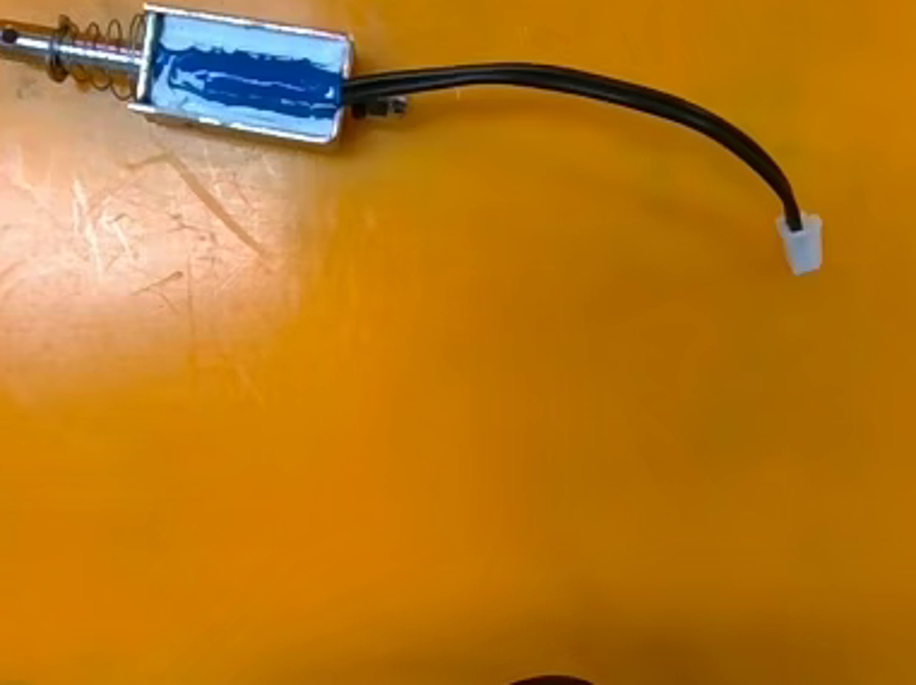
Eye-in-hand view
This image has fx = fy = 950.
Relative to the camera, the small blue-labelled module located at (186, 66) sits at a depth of 133 mm.
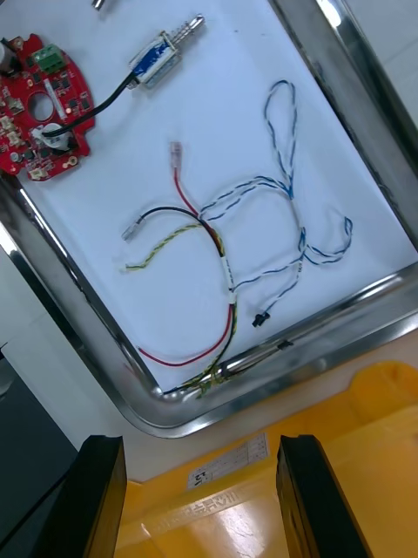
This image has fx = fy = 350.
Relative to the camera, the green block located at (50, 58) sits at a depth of 219 mm.
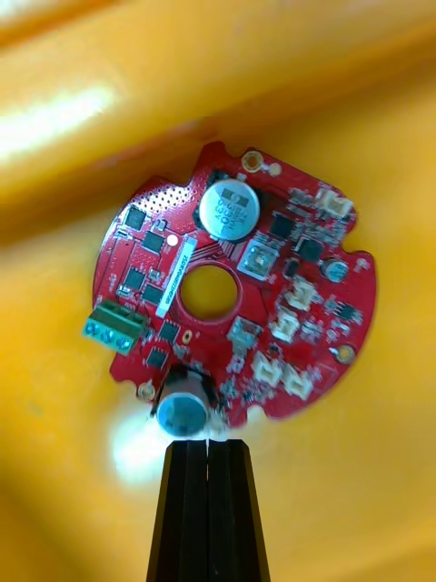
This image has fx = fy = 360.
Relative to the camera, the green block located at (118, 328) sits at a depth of 107 mm.
